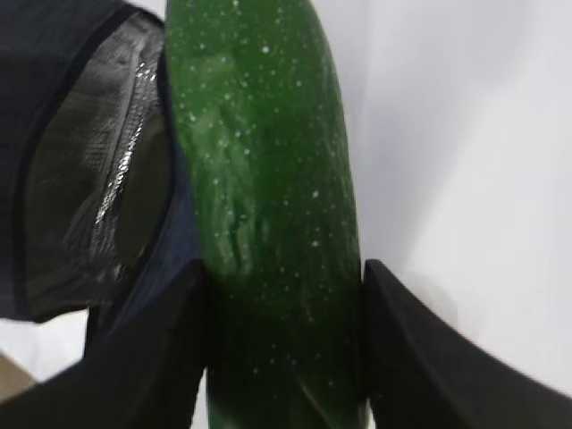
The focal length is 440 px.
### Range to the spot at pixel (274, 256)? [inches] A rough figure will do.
Roughly 4 inches.

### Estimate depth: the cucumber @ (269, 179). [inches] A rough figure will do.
Close to 4 inches.

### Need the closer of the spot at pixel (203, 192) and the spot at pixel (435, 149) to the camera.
It looks like the spot at pixel (203, 192) is nearer.

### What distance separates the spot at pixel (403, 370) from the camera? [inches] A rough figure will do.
Maybe 3 inches.

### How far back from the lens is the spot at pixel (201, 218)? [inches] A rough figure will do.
I'd estimate 4 inches.

